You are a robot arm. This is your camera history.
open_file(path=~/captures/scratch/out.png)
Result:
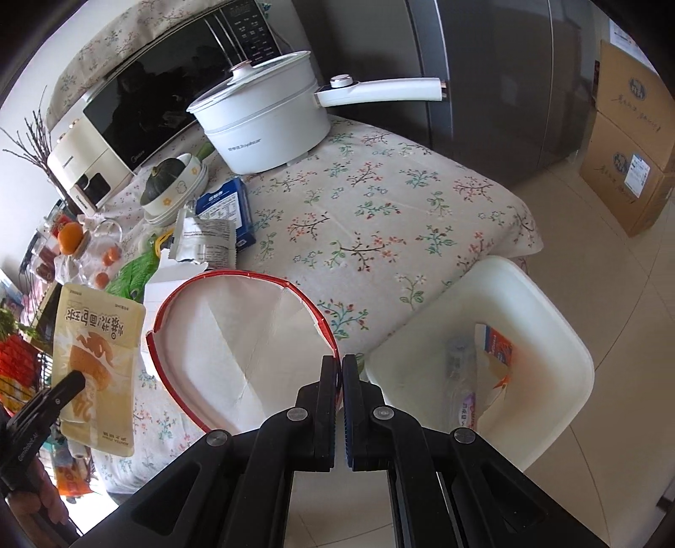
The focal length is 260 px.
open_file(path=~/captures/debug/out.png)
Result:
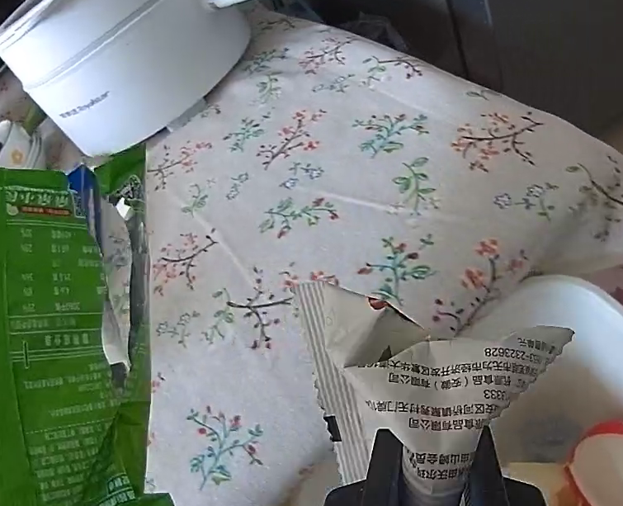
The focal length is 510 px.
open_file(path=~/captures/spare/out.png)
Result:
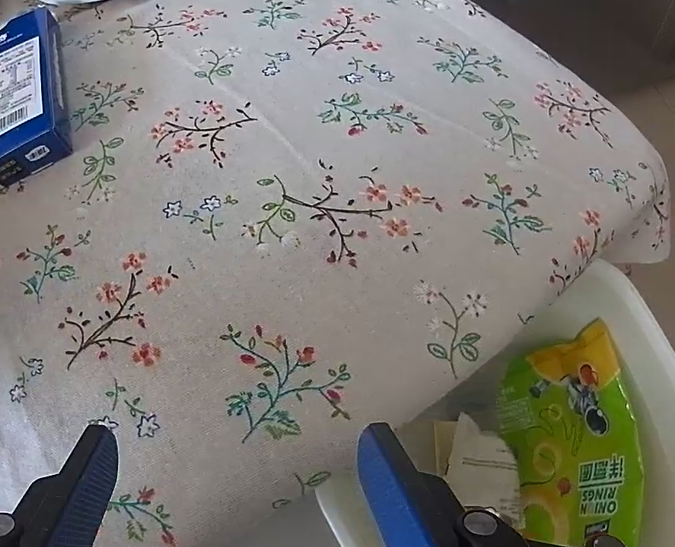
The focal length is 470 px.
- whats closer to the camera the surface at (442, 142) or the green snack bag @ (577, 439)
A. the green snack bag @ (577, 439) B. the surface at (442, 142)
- B
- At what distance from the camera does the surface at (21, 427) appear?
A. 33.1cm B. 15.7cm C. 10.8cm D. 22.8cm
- B
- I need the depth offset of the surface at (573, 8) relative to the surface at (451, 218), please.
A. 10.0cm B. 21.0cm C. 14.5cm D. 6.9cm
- B
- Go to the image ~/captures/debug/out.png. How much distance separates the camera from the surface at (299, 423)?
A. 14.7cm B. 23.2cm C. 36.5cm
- B
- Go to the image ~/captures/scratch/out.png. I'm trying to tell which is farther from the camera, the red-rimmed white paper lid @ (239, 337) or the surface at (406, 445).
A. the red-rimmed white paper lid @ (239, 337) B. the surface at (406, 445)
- A
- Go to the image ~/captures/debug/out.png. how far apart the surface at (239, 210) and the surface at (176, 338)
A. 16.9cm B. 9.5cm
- B
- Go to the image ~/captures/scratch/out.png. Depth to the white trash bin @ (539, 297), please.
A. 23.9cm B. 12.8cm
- A
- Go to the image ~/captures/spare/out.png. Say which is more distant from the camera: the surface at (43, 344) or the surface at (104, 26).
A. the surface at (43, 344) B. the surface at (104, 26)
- B
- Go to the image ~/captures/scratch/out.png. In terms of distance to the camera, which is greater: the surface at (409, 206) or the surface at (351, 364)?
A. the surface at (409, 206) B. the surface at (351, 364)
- A
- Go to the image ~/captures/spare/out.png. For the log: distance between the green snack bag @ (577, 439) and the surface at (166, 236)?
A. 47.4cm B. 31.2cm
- B
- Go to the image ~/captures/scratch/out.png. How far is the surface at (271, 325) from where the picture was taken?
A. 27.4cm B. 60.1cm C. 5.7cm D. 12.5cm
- D
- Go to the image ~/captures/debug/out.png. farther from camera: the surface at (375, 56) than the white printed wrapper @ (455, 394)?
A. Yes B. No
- A
